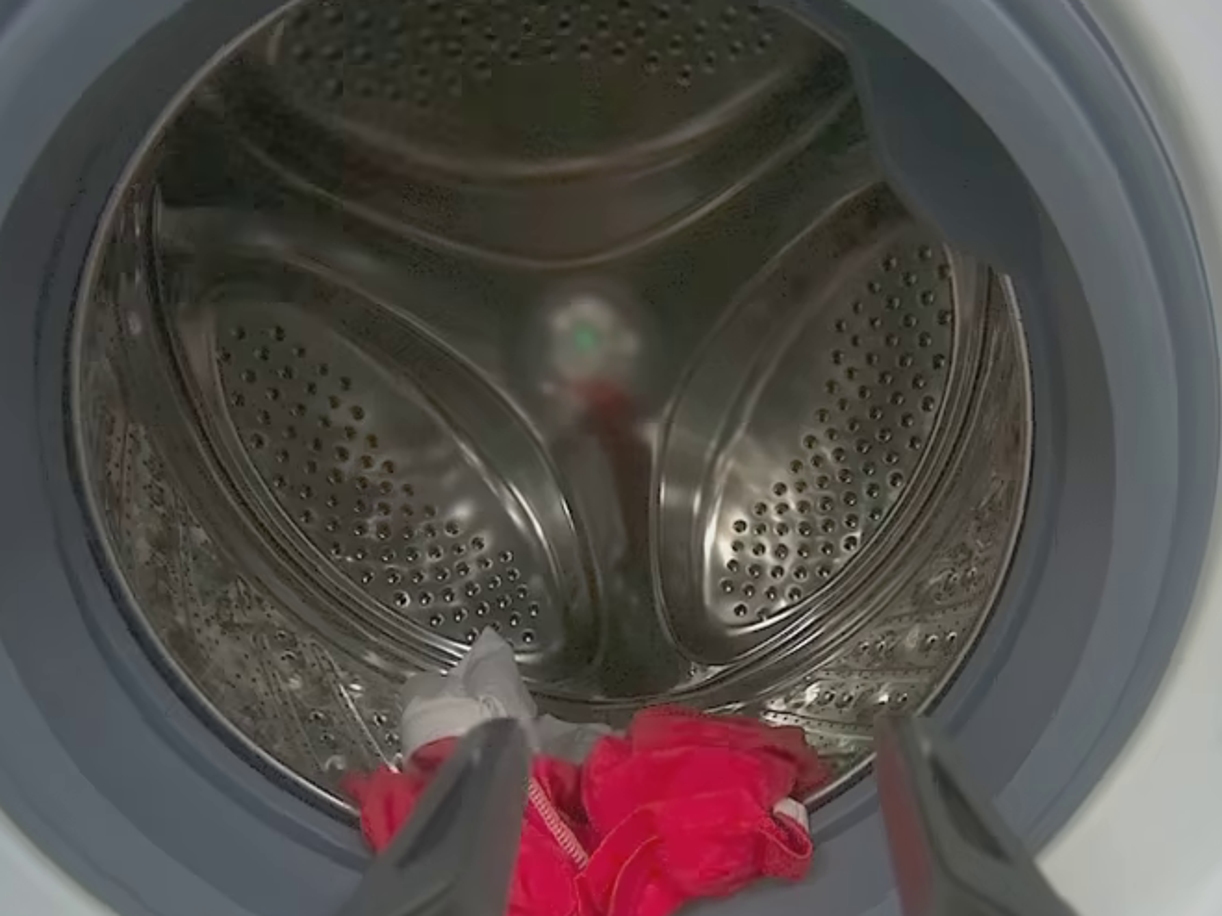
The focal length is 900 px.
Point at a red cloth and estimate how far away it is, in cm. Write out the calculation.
Position in the image: (662, 824)
Edges: (611, 736), (681, 904)
Size in pixels = √((681 − 611)² + (904 − 736)²) = 182 px
Real size ≈ 6.7 cm
Depth = focal length × real size ÷ size in pixels = 900 × 6.7 ÷ 182 = 33.1 cm
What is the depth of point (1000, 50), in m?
0.166
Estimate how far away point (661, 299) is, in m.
0.508
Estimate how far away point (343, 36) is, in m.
0.409
